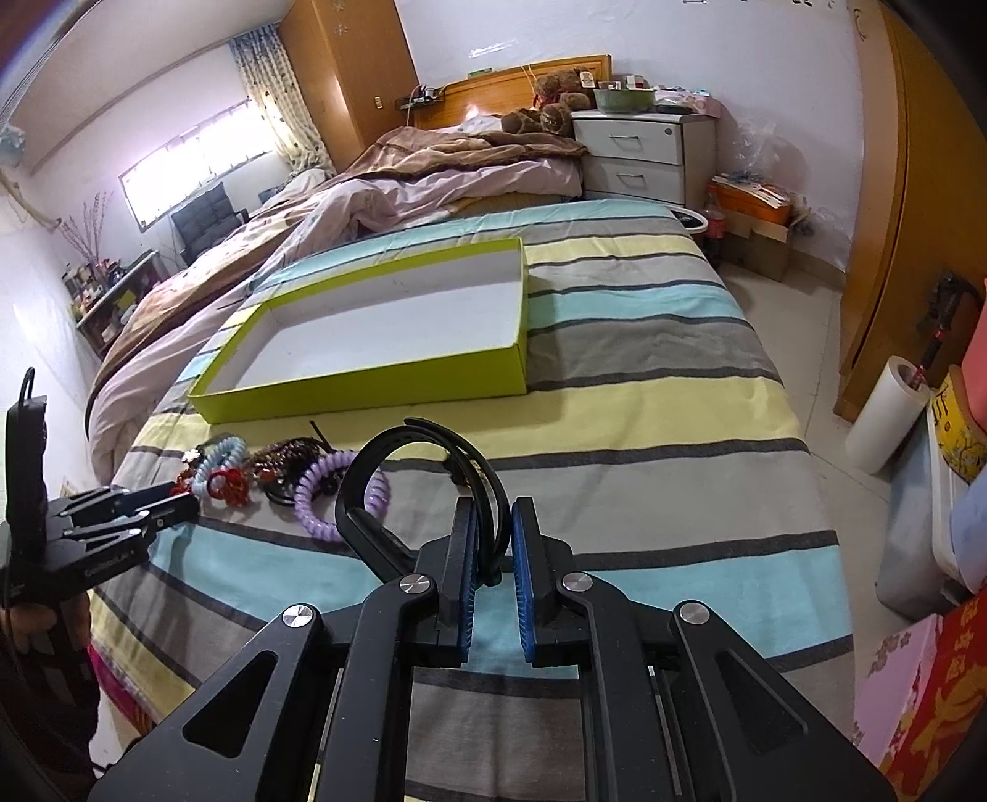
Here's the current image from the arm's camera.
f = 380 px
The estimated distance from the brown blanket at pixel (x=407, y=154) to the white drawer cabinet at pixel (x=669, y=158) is 1.336 m.
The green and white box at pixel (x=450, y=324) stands 0.033 m high.
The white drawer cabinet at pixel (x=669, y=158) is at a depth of 0.879 m.
